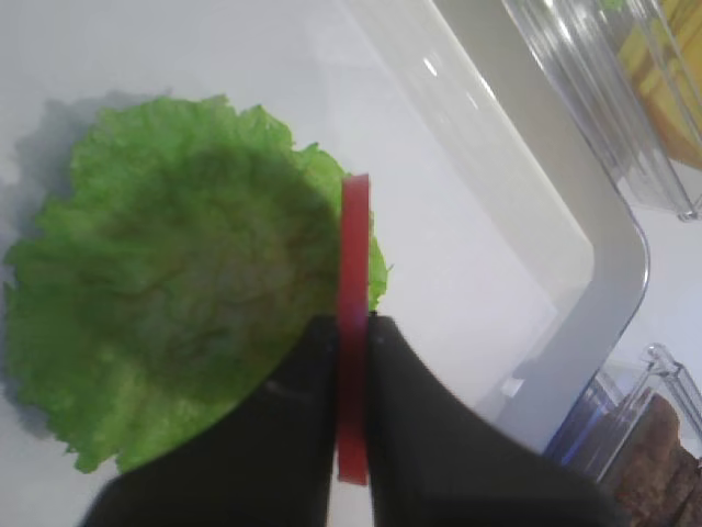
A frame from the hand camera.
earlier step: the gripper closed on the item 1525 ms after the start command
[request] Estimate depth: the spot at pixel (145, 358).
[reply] About 16.1 cm.
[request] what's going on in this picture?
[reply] a dark gripper holds a thin red item above a leafy green piece on a white tray, with clear containers off to the right.
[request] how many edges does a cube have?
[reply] twelve edges
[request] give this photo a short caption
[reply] gripper holding a red strip over lettuce
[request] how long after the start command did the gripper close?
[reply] it closed 1525 ms after the start command.
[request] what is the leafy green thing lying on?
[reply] a white tray
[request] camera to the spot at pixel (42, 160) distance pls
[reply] 15.7 cm, roughly.
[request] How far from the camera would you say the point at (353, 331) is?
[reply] Close to 11.0 cm.
